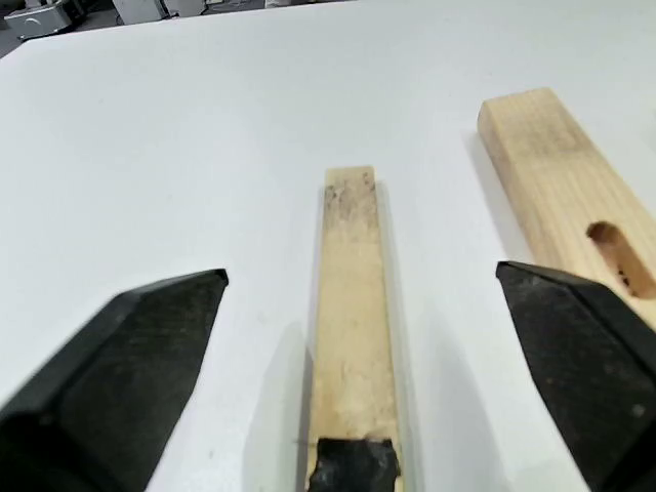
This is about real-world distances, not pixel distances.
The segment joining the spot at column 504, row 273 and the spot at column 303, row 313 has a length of 8.1 cm.
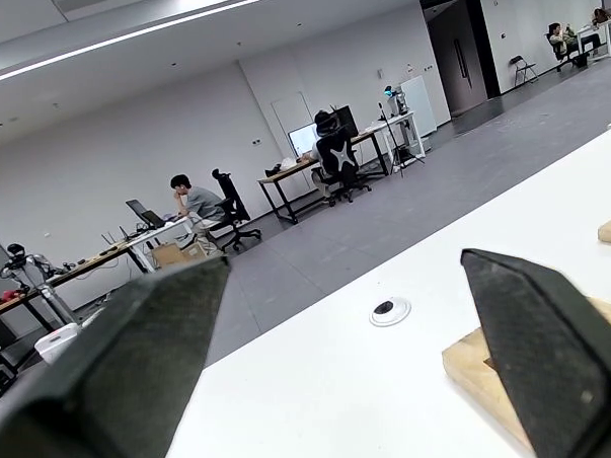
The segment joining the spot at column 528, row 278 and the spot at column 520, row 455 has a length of 22.7 cm.
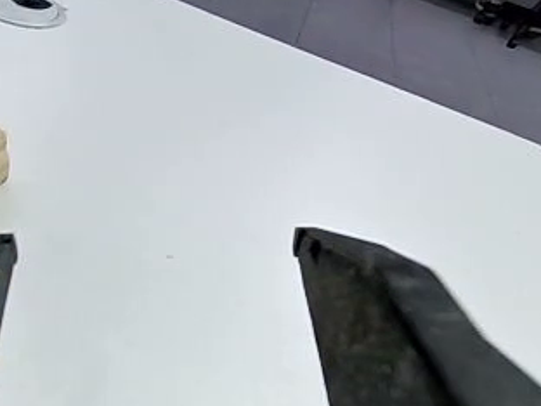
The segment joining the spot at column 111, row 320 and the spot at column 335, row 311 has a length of 11.6 cm.
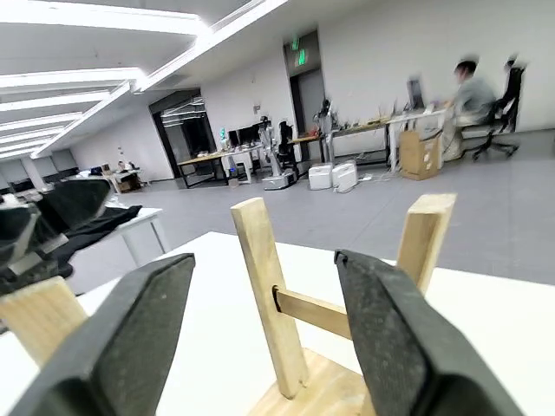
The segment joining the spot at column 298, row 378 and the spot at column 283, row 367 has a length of 3.5 cm.
